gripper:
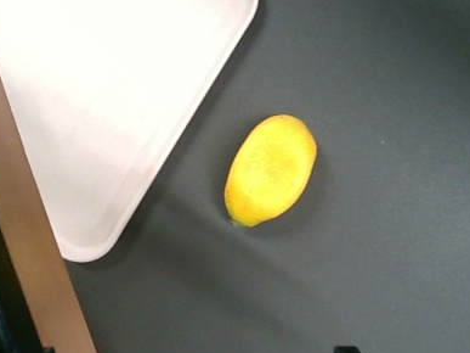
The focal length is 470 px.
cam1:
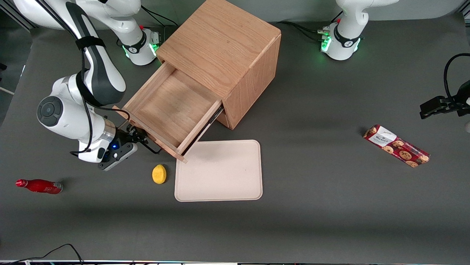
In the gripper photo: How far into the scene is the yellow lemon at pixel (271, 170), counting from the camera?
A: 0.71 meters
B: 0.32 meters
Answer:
B: 0.32 meters
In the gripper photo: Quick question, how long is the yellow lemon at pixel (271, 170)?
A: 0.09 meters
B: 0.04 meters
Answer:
A: 0.09 meters
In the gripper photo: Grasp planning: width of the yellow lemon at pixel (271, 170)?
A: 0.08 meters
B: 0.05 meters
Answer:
B: 0.05 meters
